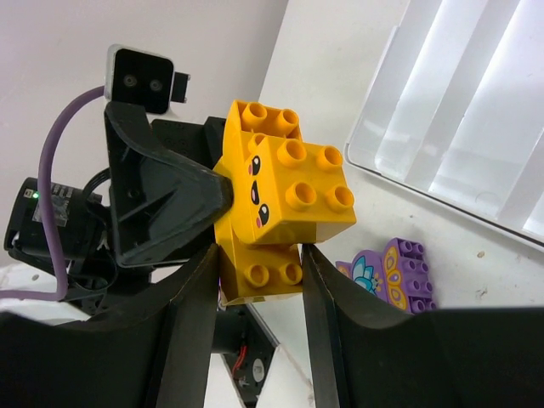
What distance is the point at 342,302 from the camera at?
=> approx. 0.081 meters
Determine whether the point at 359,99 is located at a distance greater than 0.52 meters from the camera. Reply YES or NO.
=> NO
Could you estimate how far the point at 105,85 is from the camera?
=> approx. 0.235 meters
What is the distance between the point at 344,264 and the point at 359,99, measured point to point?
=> approx. 0.206 meters
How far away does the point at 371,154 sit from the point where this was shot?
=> approx. 0.347 meters
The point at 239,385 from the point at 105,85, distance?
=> approx. 0.451 meters
